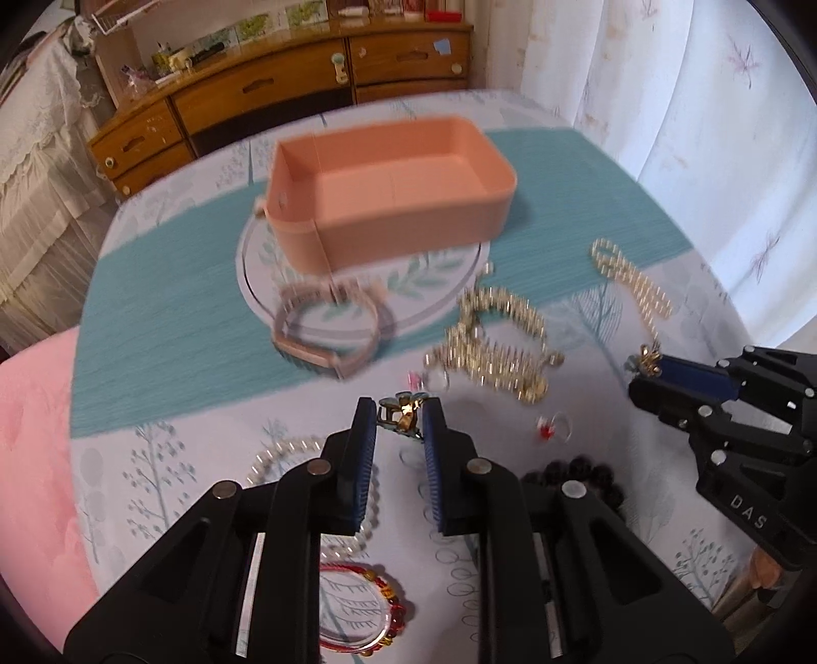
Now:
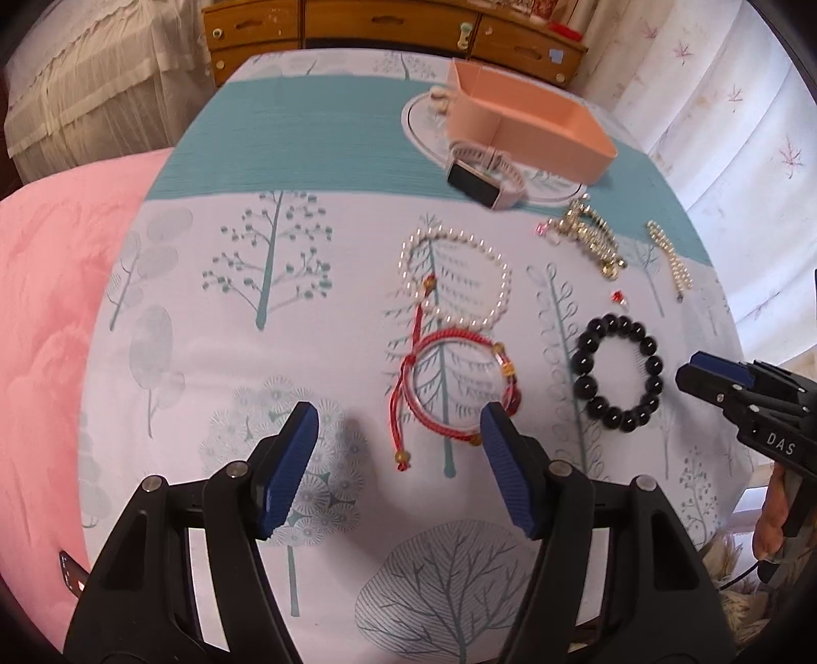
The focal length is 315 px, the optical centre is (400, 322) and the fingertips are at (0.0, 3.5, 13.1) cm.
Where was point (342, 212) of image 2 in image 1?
[196, 443]
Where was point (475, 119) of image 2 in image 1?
[295, 246]
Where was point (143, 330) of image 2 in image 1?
[116, 566]
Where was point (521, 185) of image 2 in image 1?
[381, 314]
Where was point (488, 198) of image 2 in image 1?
[329, 371]
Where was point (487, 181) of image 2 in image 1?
[311, 360]
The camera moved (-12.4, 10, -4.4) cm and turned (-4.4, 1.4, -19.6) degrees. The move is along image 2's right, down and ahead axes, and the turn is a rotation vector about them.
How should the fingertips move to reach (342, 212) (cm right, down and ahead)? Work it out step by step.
Same point in image 1: (196, 443)
Lens distortion: too large to triangulate
Estimated depth ≈ 22.1 cm
Right of the camera ≈ -4.3 cm
Down from the camera ≈ -8.2 cm
From the fingertips = (right, down, depth) - fingertips = (-4.3, -8.2, 22.1) - (0.0, 3.5, 13.1) = (-4.3, -11.7, 9.0) cm
If I closed now, would that point be between the fingertips? no
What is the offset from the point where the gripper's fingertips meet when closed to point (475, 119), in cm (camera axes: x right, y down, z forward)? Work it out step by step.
Same point in image 1: (295, 246)
Lens distortion: too large to triangulate
Estimated depth ≈ 24.2 cm
Right of the camera ≈ 6.9 cm
Down from the camera ≈ -18.9 cm
From the fingertips = (right, down, depth) - fingertips = (6.9, -18.9, 24.2) - (0.0, 3.5, 13.1) = (6.9, -22.4, 11.1) cm
If I closed now, would that point be between the fingertips? no
